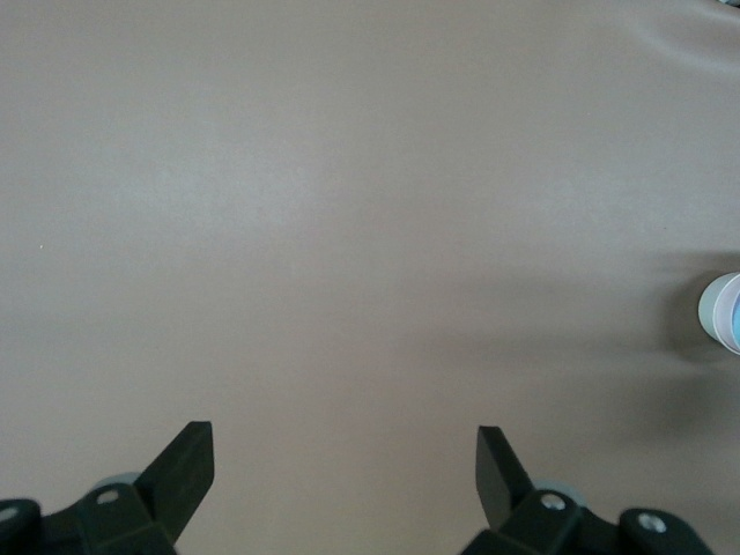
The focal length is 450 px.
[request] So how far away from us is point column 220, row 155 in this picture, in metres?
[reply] about 0.598 metres
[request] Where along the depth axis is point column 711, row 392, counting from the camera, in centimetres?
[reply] about 62.8 centimetres
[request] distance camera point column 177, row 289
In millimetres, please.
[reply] about 616 millimetres
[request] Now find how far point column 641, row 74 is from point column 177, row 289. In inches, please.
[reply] about 27.1 inches
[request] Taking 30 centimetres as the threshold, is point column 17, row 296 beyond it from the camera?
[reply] yes
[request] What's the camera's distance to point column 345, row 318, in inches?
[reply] about 24.4 inches
